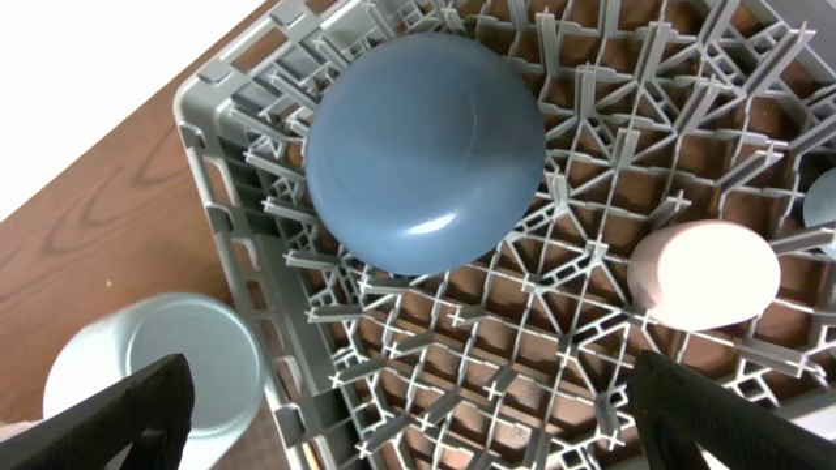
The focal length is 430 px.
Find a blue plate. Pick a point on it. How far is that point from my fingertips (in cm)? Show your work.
Where the fingertips would meet: at (413, 388), depth: about 9.5 cm
Blue plate: at (425, 150), depth: about 29.9 cm
Ahead = object depth - fingertip depth = 29.9 - 9.5 = 20.4 cm
Right of the fingertips: about 0.8 cm
Down from the fingertips: about -9.2 cm
Total distance = sqrt(ahead^2 + right^2 + down^2) = sqrt(20.4^2 + 0.8^2 + (-9.2)^2) = 22.4 cm
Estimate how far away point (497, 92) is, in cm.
29.4
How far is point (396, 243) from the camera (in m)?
0.306
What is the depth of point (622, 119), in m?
0.339
